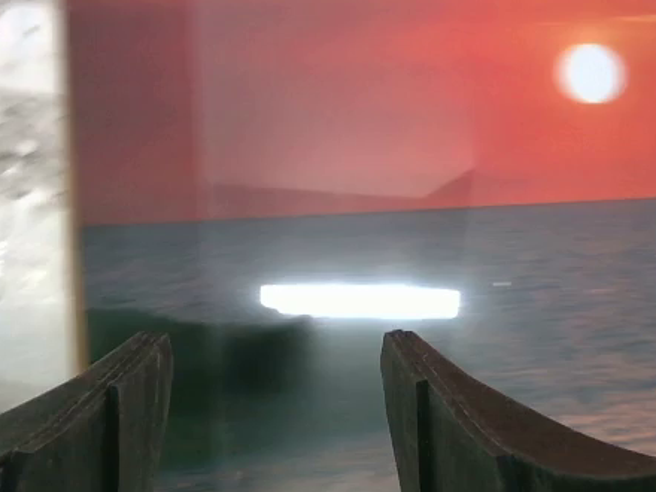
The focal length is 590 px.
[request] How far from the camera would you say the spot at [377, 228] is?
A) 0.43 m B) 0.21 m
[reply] B
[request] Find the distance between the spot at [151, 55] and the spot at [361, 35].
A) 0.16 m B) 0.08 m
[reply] B
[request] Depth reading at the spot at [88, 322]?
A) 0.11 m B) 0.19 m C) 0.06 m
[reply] B
